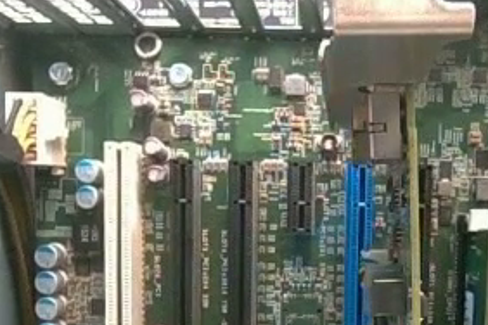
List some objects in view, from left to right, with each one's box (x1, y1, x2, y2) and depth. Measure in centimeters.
black PCIe slot: [287, 162, 315, 233]; 23.2 cm
black PCIe slot: [417, 166, 438, 297]; 23.6 cm

